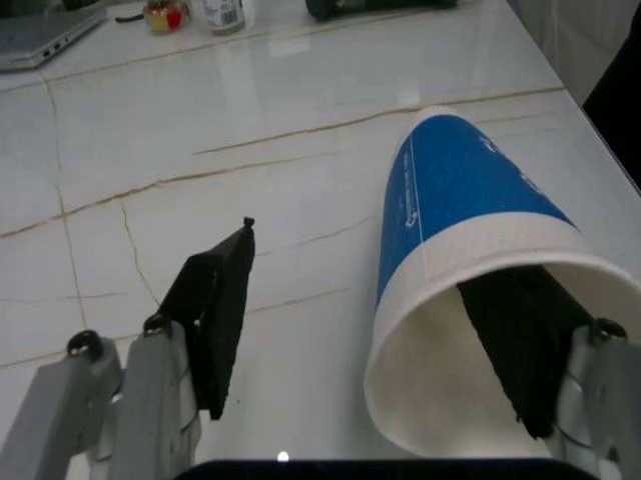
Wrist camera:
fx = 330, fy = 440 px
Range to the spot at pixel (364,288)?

about 6.7 in

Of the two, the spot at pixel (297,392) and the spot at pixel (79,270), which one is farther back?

the spot at pixel (79,270)

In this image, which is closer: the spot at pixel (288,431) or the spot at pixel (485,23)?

the spot at pixel (288,431)

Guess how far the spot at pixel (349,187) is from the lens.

about 8.6 in

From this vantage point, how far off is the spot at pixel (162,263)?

about 7.8 in

